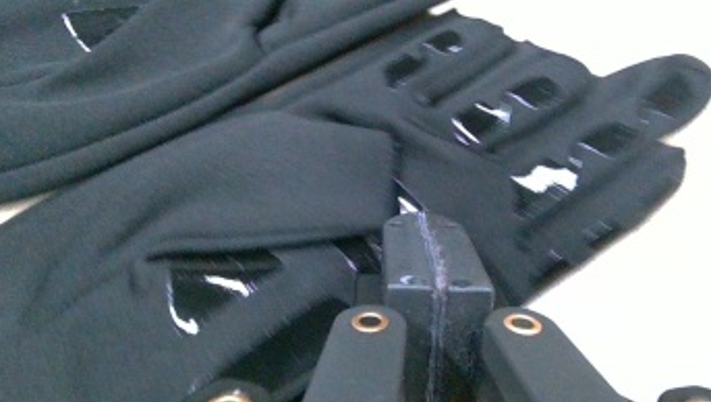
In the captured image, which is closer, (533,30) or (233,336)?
(233,336)

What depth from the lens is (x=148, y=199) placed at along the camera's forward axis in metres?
0.119

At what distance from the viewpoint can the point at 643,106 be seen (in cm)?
14.2

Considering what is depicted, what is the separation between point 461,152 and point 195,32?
11.0cm

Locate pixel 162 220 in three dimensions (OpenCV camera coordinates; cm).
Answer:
(-4.9, 0.5, 11.6)

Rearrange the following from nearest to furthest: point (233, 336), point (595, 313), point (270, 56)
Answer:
point (233, 336), point (595, 313), point (270, 56)

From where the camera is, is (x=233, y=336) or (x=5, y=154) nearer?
(x=233, y=336)

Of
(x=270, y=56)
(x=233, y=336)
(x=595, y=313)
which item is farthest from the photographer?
(x=270, y=56)

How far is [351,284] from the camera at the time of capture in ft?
0.334

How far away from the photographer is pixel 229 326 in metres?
0.098

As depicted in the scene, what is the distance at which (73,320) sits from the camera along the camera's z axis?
0.332ft

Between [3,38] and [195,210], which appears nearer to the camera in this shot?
[195,210]

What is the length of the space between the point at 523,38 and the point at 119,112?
0.137 metres

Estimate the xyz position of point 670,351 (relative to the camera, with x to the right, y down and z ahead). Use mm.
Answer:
(82, 39, 111)

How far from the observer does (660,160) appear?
134mm

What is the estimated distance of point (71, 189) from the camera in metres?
0.130

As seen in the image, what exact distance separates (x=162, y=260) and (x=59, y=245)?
2.9cm

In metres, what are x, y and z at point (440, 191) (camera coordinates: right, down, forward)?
(0.023, -0.002, 0.119)

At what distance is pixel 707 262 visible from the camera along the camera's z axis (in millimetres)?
120

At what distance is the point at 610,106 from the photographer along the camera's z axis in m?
0.141

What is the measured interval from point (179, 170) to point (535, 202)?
95mm

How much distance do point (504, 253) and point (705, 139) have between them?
8.5 cm

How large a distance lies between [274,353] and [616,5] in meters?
0.169
